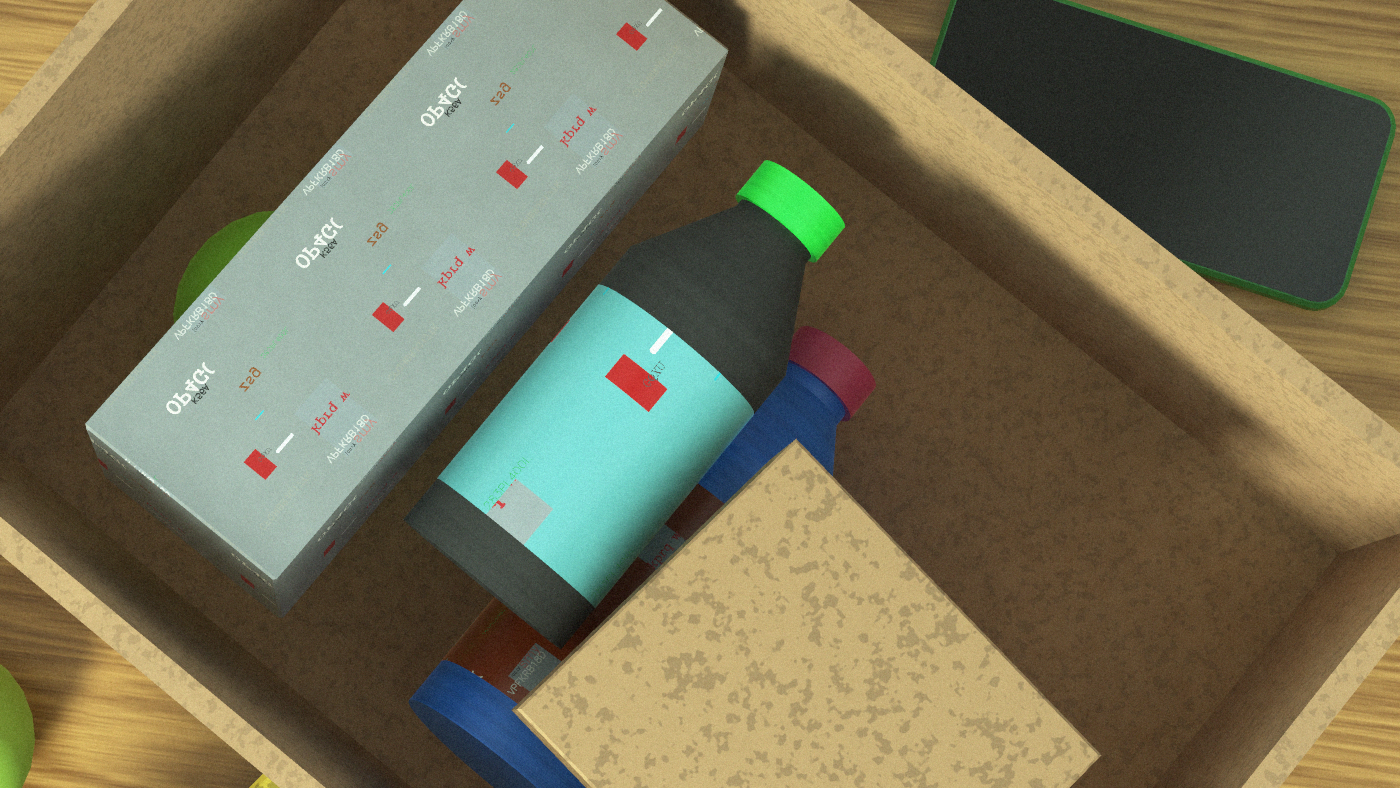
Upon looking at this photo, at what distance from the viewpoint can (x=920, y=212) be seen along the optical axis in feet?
3.144

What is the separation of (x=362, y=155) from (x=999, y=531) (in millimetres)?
249

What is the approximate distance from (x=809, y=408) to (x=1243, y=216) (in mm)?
167

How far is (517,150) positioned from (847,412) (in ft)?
0.454

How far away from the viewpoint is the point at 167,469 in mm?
820

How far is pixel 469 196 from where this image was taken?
84.9 centimetres

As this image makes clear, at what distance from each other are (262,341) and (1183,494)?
0.309 meters

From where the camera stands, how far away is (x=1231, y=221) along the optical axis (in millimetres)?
966

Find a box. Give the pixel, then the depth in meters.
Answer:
(400, 278), 0.841 meters

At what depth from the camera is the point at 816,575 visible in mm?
797

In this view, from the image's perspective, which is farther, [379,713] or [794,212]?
[379,713]

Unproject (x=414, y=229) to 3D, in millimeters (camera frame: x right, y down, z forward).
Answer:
(-81, -46, 844)

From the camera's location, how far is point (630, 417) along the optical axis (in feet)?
2.697

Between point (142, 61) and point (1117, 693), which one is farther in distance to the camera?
point (1117, 693)

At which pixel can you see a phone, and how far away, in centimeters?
[1184,139], 96.9 centimeters

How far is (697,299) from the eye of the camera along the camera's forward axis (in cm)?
82.6

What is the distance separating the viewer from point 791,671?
0.793 m

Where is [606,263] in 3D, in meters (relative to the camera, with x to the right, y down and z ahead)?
(-0.030, -0.042, 0.974)
